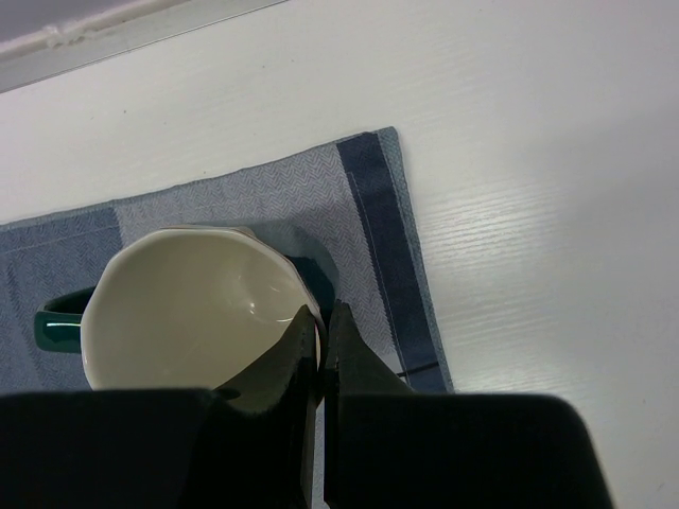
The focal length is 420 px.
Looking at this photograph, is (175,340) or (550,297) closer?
(175,340)

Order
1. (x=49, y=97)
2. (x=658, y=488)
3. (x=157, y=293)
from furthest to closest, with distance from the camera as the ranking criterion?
(x=49, y=97), (x=658, y=488), (x=157, y=293)

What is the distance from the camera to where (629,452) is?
0.773 ft

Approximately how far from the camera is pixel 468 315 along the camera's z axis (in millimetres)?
245

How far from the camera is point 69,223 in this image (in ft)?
0.883

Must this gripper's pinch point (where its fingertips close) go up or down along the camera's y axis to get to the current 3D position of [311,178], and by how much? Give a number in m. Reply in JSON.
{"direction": "up", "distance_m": 0.067}

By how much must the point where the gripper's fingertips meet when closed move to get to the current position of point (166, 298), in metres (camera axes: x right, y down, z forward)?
(-0.065, -0.003, 0.019)

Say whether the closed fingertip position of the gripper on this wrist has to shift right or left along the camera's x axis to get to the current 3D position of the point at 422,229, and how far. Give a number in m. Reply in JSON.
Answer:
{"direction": "right", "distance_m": 0.053}

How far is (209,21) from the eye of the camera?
26.4cm

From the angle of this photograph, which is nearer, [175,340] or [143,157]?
[175,340]

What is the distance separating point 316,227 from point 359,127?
6.5 centimetres

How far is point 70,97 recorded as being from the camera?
0.275m

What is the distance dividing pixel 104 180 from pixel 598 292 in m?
0.311

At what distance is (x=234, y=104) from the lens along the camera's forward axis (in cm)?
26.0

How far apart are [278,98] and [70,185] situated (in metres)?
0.151

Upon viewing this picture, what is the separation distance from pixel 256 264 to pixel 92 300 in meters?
0.074

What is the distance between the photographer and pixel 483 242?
0.797ft

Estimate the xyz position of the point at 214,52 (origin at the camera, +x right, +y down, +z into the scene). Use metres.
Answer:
(-0.080, -0.129, 0.262)

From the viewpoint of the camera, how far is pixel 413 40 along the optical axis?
0.246m

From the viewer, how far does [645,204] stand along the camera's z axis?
231mm

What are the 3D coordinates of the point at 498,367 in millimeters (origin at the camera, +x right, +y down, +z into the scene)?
(91, 64, 243)

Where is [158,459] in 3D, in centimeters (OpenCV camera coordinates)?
(-1.3, 1.5, 3.1)

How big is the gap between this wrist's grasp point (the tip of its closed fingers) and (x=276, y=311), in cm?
6.1

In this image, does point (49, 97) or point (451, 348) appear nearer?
point (451, 348)

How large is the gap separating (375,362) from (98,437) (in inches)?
2.62

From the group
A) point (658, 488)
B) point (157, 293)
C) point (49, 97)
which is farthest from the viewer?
point (49, 97)

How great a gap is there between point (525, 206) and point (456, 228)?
0.041 meters
